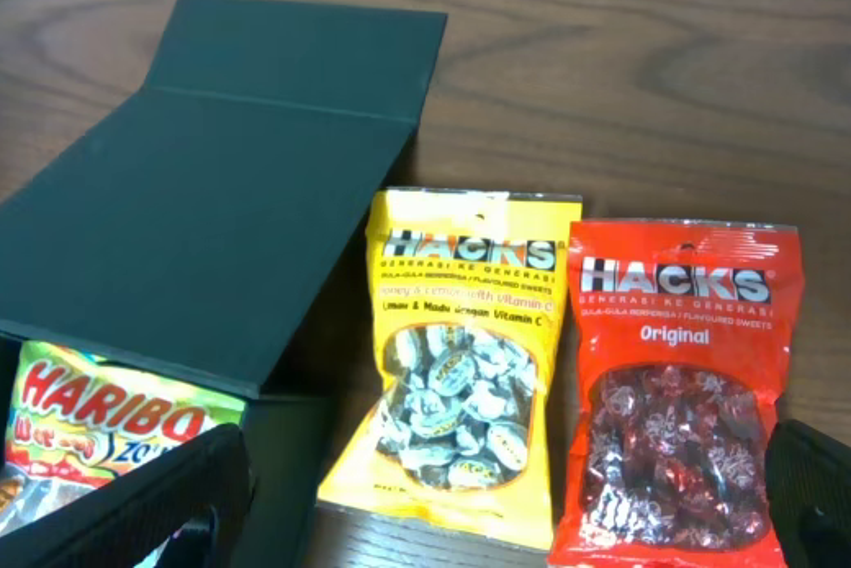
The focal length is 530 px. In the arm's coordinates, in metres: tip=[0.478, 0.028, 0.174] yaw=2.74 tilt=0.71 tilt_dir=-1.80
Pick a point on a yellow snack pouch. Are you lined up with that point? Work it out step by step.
Yellow snack pouch: pixel (444, 459)
Where the gripper would land, going straight down: (550, 437)
Offset right in the picture ≈ -0.050 m
Offset up in the picture ≈ -0.011 m
Picture right, in the arm's axes = (cos(yaw), sin(yaw)) = (cos(2.74), sin(2.74)) = (-0.920, 0.391)
Picture up, in the arm's axes = (-sin(yaw), cos(yaw)) = (-0.391, -0.920)
Move = offset right * picture right + offset up * picture up = -0.050 * (-0.920, 0.391) + (-0.011) * (-0.391, -0.920) = (0.050, -0.009) m
Goal = tip + move = (0.478, 0.028) + (0.050, -0.009) = (0.528, 0.019) m
Distance to move = sqrt(0.050^2 + (-0.009)^2) = 0.051 m
Lined up (within 0.02 m)? 0.051 >= 0.02, so no
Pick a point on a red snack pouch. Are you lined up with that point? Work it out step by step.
Red snack pouch: pixel (684, 284)
Where the gripper would land, going straight down: (550, 437)
Offset right in the picture ≈ 0.066 m
Offset up in the picture ≈ 0.070 m
Picture right, in the arm's axes = (cos(yaw), sin(yaw)) = (cos(2.74), sin(2.74)) = (-0.920, 0.391)
Picture up, in the arm's axes = (-sin(yaw), cos(yaw)) = (-0.391, -0.920)
Move = offset right * picture right + offset up * picture up = 0.066 * (-0.920, 0.391) + 0.070 * (-0.391, -0.920) = (-0.088, -0.039) m
Goal = tip + move = (0.478, 0.028) + (-0.088, -0.039) = (0.390, -0.011) m
Distance to move = sqrt((-0.088)^2 + (-0.039)^2) = 0.096 m
Lined up (within 0.02 m)? 0.096 >= 0.02, so no
